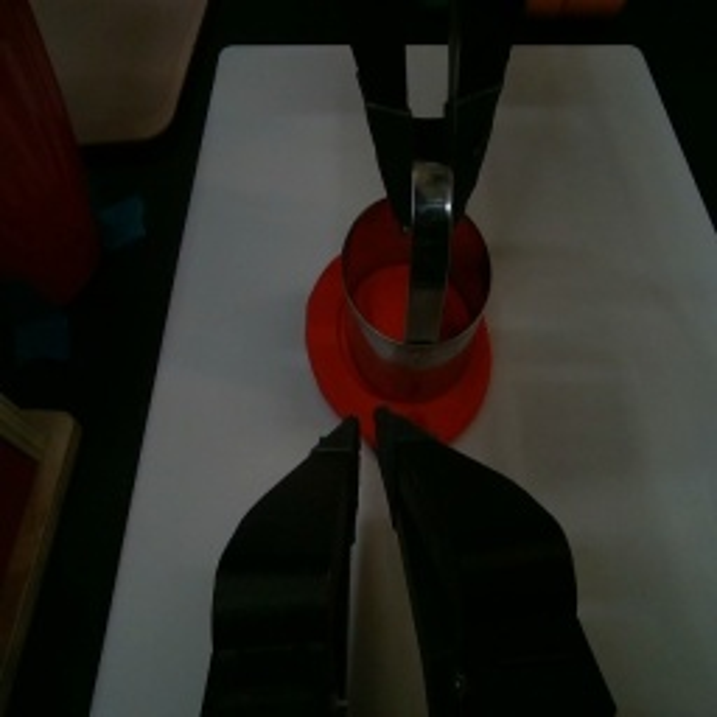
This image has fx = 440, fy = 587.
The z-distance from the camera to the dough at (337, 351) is 17 cm.
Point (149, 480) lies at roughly 17 cm from the camera.
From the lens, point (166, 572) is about 15 cm away.
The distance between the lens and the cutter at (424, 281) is 13 cm.
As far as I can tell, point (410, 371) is 15 cm from the camera.
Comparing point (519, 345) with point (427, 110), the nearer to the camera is point (519, 345).
